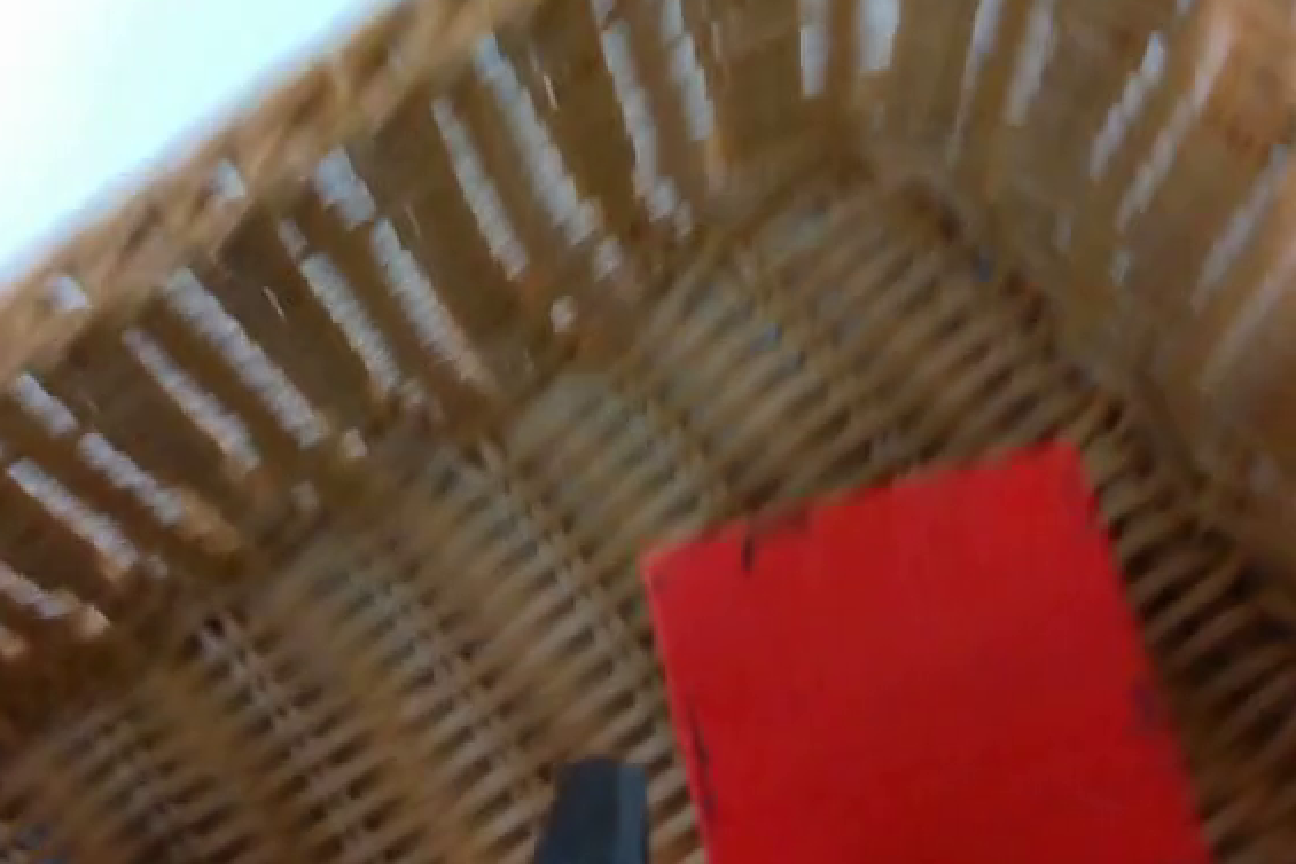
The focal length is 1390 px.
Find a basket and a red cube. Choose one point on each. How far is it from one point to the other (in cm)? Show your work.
Basket: at (721, 202), depth ~ 21.5 cm
Red cube: at (934, 764), depth ~ 14.9 cm
Difference in the image plane ~ 7.4 cm
Depth difference = 21.5 - 14.9 = 6.6 cm
Distance = sqrt(difference in the image plane**2 + depth difference**2) = sqrt(7.4**2 + 6.6**2) = 9.9 cm
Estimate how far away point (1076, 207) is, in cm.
20.1
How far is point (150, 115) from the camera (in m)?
0.258
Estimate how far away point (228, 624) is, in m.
0.221
